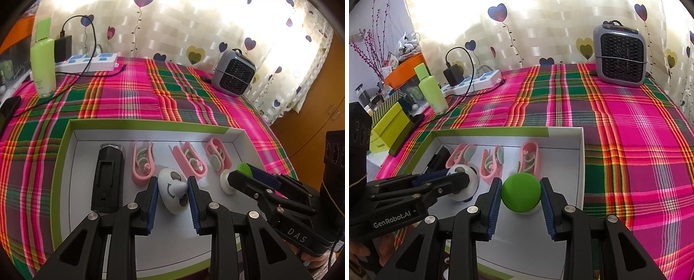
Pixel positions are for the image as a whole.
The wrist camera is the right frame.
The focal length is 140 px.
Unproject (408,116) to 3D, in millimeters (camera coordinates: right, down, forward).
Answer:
(-444, -99, 434)

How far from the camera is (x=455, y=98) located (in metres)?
0.398

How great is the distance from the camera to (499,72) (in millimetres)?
390

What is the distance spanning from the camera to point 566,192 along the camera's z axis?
0.131m

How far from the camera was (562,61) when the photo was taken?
40.0cm

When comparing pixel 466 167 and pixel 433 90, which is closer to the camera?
pixel 466 167

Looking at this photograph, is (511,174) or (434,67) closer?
(511,174)

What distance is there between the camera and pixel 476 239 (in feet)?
0.206

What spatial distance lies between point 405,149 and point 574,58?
0.558m

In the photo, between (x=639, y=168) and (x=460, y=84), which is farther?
(x=460, y=84)

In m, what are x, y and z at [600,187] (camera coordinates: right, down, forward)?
(0.080, 0.047, 0.125)

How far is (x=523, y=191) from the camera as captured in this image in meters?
0.109

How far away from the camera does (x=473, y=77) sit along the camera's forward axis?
35.6 centimetres

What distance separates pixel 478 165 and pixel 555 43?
416mm

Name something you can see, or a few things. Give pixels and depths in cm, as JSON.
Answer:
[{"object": "green-capped mushroom toy", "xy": [521, 192], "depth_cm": 10.9}]

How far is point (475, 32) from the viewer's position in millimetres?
386

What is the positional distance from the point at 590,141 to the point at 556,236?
0.134m

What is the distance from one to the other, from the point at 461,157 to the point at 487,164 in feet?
0.152
